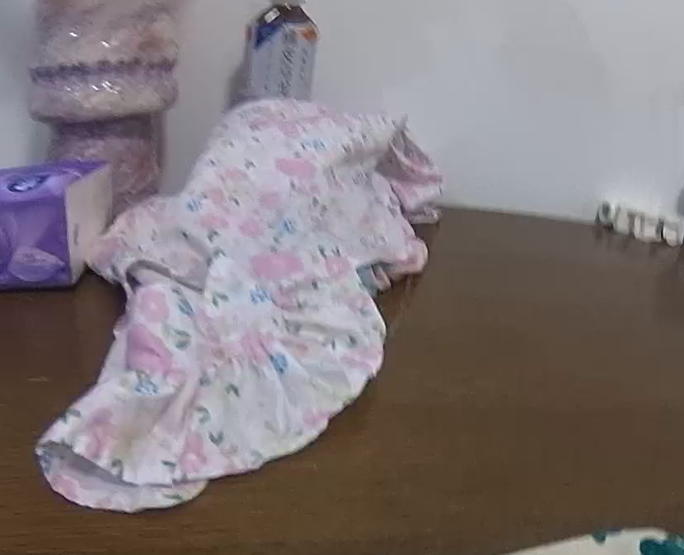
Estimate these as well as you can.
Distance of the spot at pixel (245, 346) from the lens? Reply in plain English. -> Relative to the camera, the spot at pixel (245, 346) sits at a depth of 10.7 inches.
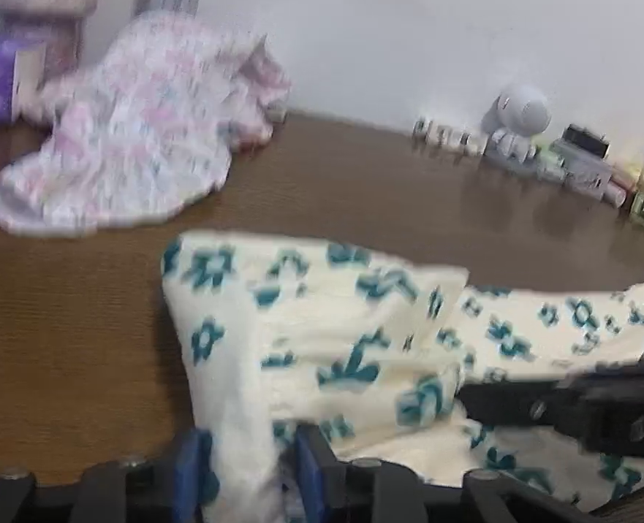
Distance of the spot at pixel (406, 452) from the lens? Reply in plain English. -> Relative to the camera, the spot at pixel (406, 452) sits at a depth of 6.8 inches.
